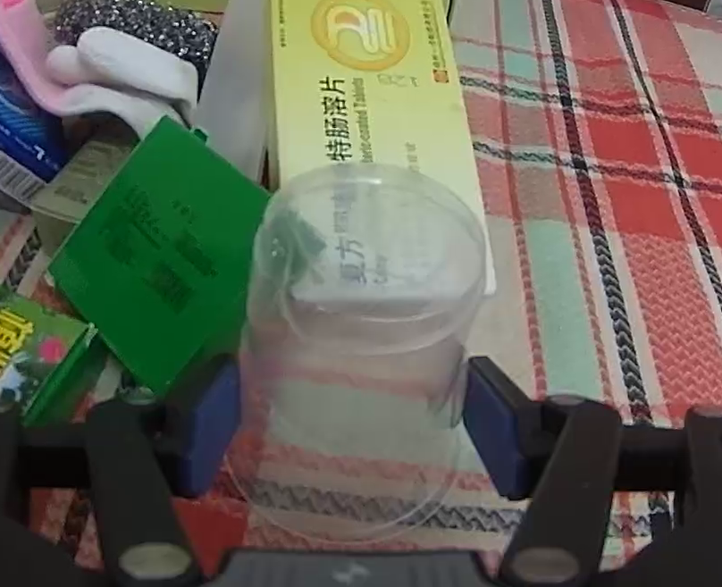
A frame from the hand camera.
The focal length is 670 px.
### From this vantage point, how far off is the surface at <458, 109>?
22.0 centimeters

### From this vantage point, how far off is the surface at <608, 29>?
36.4 centimeters

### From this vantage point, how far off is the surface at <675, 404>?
19.9 centimeters

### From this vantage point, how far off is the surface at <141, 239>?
17.8 centimeters

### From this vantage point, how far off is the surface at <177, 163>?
18.2 centimeters

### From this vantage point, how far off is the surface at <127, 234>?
18.0 centimeters

